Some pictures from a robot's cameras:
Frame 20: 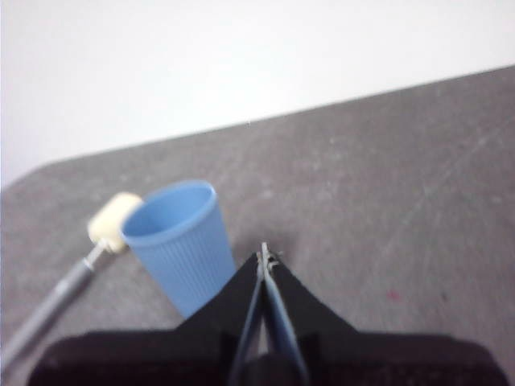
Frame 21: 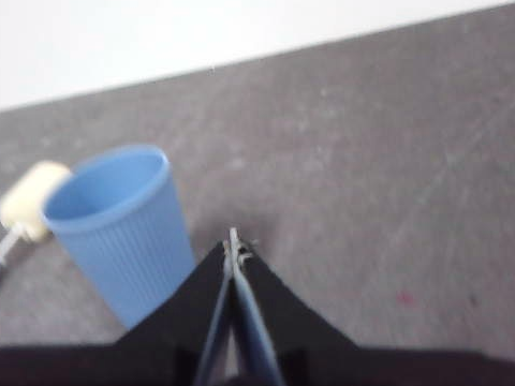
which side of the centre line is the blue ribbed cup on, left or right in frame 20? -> left
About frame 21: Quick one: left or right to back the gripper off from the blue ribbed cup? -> right
